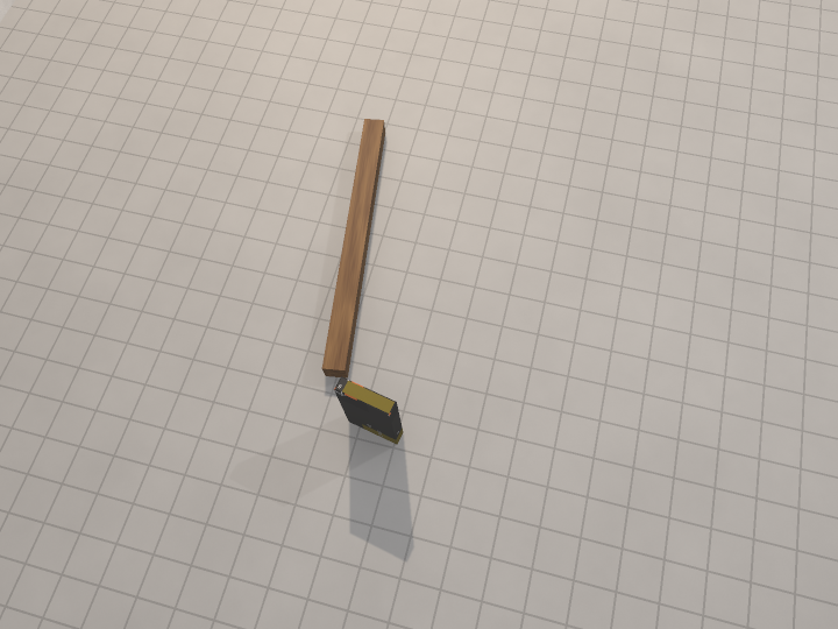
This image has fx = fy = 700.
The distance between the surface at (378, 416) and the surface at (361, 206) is 183 mm.
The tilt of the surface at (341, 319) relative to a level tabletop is 0°.
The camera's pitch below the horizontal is 66°.
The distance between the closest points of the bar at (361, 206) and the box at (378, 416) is 24 mm.
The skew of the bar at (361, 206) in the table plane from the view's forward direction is 10°.
